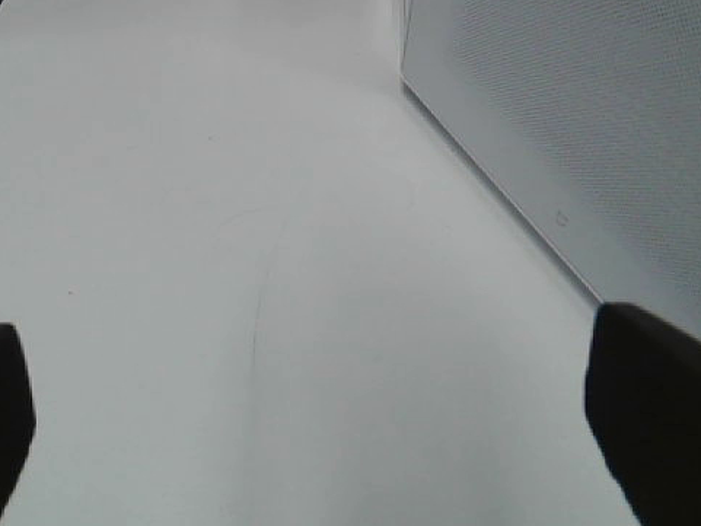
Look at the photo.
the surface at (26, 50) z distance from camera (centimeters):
55.8
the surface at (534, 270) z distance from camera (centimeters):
45.8
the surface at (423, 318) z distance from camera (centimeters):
43.2
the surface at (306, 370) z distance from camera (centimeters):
40.7
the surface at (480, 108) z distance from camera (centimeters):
46.1
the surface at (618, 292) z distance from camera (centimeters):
41.2
